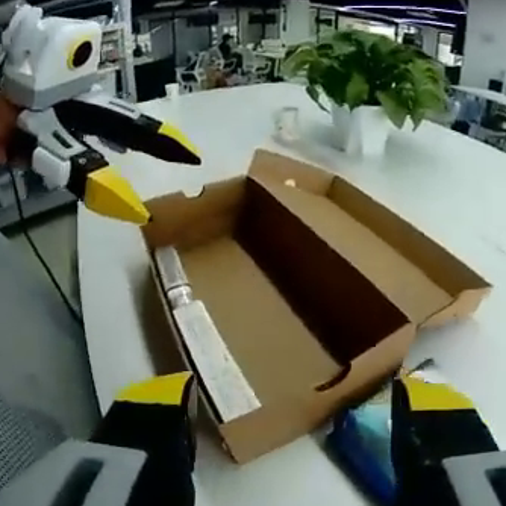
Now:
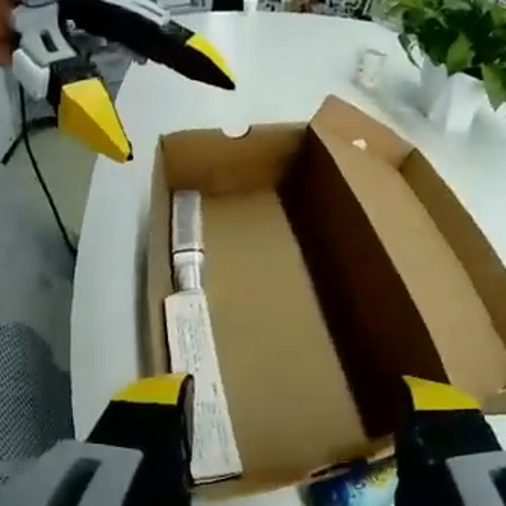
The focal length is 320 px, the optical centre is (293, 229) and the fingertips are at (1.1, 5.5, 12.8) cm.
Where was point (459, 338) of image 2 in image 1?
[406, 292]
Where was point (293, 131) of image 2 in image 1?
[236, 183]
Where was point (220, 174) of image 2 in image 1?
[188, 229]
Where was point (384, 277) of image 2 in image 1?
[335, 267]
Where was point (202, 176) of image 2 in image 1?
[173, 233]
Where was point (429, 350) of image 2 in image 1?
[384, 303]
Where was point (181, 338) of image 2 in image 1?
[192, 333]
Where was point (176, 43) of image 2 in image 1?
[150, 132]
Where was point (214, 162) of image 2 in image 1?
[181, 220]
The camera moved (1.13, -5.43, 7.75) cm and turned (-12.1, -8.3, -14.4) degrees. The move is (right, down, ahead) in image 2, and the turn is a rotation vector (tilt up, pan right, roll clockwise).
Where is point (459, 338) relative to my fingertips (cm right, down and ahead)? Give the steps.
In image 1: (406, 292)
Lens distortion: too large to triangulate
Depth ≈ 19.7 cm
Right of the camera ≈ 11.9 cm
Down from the camera ≈ 7.8 cm
Offset = (right, down, depth) − fingertips = (11.9, 7.8, 19.7) − (1.1, 5.5, 12.8) = (10.8, 2.3, 6.9) cm
Between the fingers? no
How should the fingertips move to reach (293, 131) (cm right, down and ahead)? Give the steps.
In image 1: (236, 183)
Lens distortion: too large to triangulate
Depth ≈ 31.2 cm
Right of the camera ≈ -0.1 cm
Down from the camera ≈ -10.0 cm
Offset = (right, down, depth) − fingertips = (-0.1, -10.0, 31.2) − (1.1, 5.5, 12.8) = (-1.2, -15.5, 18.4) cm
Between the fingers? no
